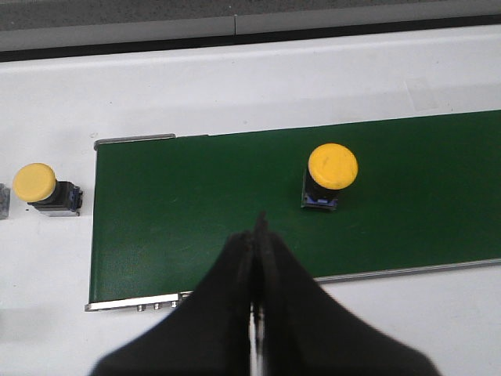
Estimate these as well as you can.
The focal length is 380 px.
To grasp the yellow button at [333, 166], the gripper must open about 3.8 cm.
The camera sees the yellow button at [333, 166] at a depth of 30.3 cm.
